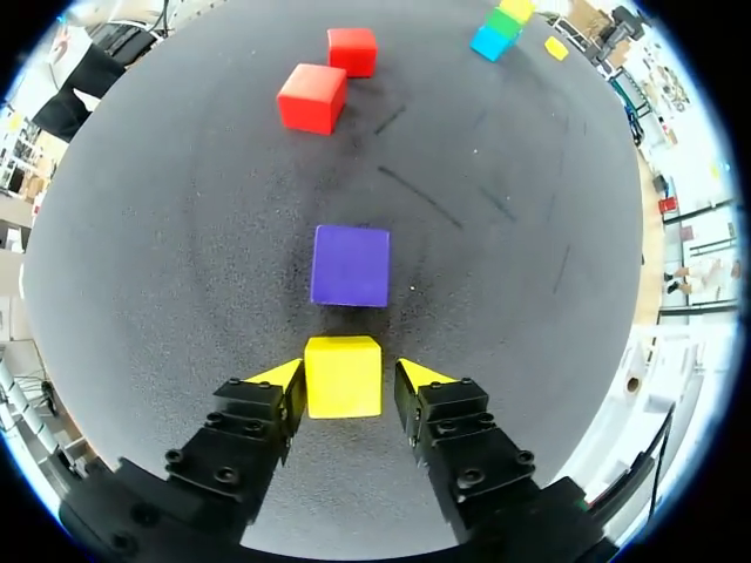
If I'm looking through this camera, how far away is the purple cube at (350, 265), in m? Maybe 0.093 m.
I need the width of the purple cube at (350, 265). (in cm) Something like 2.9 cm.
